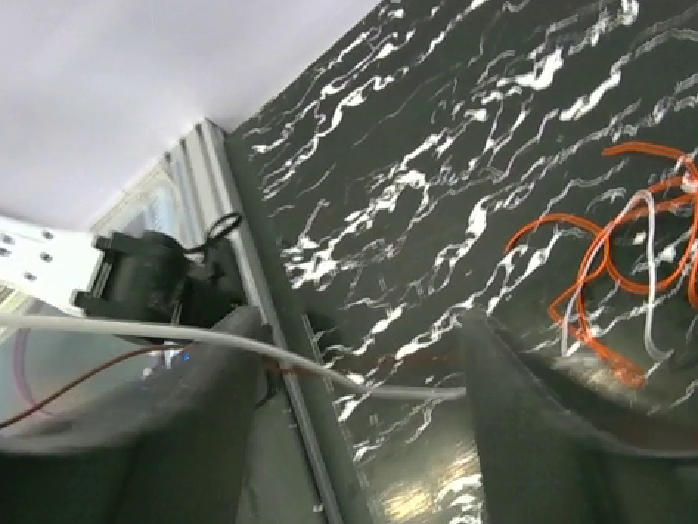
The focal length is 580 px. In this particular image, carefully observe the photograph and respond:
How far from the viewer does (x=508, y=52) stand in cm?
50.1

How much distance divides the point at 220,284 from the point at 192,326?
0.089 metres

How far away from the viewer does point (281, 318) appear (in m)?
0.542

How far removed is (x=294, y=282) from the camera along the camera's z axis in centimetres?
54.9

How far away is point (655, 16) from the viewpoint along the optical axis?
429 millimetres

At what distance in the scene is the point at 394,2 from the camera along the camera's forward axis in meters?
0.622

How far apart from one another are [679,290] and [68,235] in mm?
440

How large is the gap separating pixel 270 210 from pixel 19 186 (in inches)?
14.61

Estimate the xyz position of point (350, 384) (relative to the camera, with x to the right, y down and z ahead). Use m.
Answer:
(0.001, 0.098, 0.466)

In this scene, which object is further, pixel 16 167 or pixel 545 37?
pixel 16 167

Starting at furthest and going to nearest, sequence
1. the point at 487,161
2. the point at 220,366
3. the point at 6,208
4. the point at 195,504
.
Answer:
the point at 6,208 → the point at 487,161 → the point at 220,366 → the point at 195,504

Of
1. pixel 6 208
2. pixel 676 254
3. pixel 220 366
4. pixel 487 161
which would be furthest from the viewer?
pixel 6 208

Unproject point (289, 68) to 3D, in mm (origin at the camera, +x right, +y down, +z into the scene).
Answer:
(-71, -233, 691)

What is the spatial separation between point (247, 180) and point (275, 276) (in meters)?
0.143

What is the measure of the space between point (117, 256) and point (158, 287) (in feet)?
0.133

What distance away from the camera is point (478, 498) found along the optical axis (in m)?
0.094

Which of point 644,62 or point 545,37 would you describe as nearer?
point 644,62

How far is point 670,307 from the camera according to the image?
1.145ft

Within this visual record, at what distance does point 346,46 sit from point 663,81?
34.9 centimetres

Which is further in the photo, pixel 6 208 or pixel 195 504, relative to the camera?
pixel 6 208

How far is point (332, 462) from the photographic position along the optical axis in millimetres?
456

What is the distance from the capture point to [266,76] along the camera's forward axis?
2.417 feet

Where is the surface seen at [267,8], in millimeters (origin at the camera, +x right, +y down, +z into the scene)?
(-95, -298, 670)
